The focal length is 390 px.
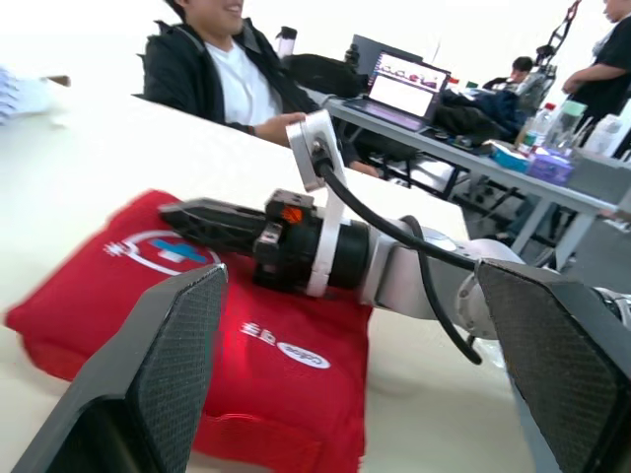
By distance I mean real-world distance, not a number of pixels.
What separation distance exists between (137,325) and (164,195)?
0.23 metres

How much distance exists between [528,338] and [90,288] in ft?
0.69

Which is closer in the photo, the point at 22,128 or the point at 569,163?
the point at 22,128

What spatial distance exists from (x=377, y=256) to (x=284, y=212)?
6.6cm

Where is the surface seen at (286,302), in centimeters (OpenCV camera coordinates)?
(-1.9, 4.2, 25.2)

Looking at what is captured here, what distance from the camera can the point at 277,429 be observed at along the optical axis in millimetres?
180

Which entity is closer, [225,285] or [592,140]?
[225,285]

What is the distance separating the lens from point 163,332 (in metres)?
0.07

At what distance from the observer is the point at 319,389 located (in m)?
0.20

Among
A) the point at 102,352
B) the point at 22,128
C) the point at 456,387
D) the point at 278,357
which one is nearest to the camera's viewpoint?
the point at 102,352

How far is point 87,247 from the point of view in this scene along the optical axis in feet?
0.75

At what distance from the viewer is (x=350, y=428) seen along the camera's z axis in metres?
0.20

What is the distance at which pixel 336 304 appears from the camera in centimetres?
27.0

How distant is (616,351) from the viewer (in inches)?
2.36

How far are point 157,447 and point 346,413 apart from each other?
151 millimetres

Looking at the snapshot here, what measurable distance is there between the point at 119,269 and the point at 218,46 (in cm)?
94.4

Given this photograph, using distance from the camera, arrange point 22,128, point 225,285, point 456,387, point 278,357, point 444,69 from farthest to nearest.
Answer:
point 444,69 → point 22,128 → point 456,387 → point 278,357 → point 225,285

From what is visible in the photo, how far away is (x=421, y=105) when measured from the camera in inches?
60.69

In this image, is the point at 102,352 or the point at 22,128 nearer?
the point at 102,352

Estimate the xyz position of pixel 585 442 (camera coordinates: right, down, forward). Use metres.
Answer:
(0.045, 0.035, 0.064)

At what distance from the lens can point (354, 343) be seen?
24.5 centimetres

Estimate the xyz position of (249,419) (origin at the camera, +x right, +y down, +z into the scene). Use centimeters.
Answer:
(-3.1, 8.4, 17.7)
